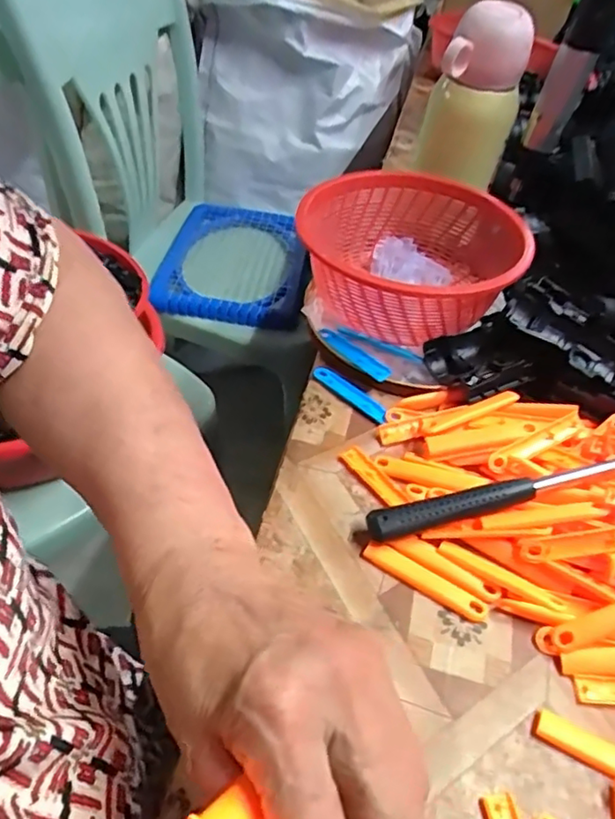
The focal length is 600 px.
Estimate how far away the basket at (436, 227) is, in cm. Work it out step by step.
Edge pixels: (299, 238), (534, 238)
Actual size ≈ 19.6 cm
Apparent size = 534 - 299 = 235 px
Depth = focal length · actual size / apparent size = 600 · 19.6 / 235 = 50.0 cm
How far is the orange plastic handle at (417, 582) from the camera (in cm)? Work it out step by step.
Edge pixels: (366, 546), (486, 618)
Actual size ≈ 8.2 cm
Apparent size = √((486 - 366)² + (618 - 546)²) = 140 px
Depth = focal length · actual size / apparent size = 600 · 8.2 / 140 = 35.1 cm
